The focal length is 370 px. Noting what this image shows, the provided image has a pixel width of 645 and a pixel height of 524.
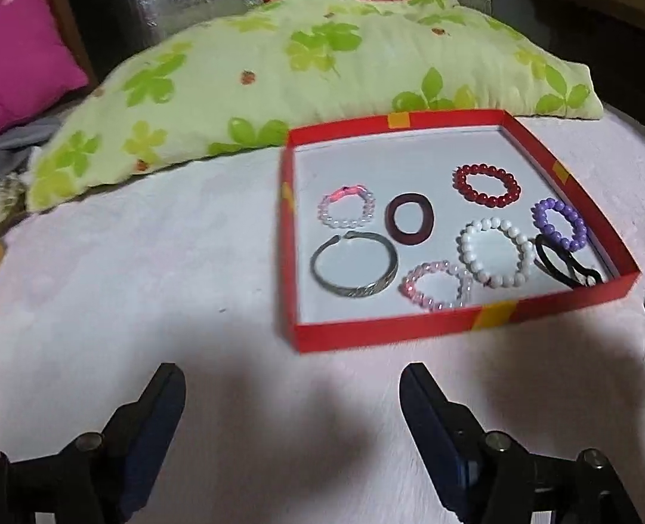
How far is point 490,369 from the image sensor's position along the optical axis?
0.205 metres

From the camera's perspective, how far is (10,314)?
0.290m

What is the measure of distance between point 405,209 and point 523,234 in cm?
10.4

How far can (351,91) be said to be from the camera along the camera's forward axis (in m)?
0.403

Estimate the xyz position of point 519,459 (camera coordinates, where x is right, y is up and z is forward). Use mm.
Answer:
(48, -45, 68)

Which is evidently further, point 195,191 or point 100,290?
point 195,191

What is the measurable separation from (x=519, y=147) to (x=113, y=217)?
480mm

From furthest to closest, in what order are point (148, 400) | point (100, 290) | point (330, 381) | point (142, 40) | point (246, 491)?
point (142, 40)
point (100, 290)
point (330, 381)
point (246, 491)
point (148, 400)

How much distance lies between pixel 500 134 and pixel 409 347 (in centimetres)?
31.1

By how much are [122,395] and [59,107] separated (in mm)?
687

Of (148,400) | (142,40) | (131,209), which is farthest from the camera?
(142,40)

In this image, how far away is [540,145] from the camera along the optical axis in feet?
1.058

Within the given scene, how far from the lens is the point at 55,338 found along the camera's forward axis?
259mm

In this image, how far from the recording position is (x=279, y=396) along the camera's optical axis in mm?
211

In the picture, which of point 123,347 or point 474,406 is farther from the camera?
point 123,347

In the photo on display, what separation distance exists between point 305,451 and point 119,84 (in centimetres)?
53.2

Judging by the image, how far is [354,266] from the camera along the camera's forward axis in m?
0.270

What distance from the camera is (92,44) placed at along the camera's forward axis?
0.688 m

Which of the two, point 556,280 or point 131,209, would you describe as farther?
point 131,209

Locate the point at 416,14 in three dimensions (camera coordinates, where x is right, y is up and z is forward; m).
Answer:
(0.177, 0.442, 0.531)

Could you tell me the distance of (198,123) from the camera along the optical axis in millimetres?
402

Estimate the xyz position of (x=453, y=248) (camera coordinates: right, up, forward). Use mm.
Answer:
(102, 11, 271)

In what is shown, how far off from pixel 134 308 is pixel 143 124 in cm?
25.8
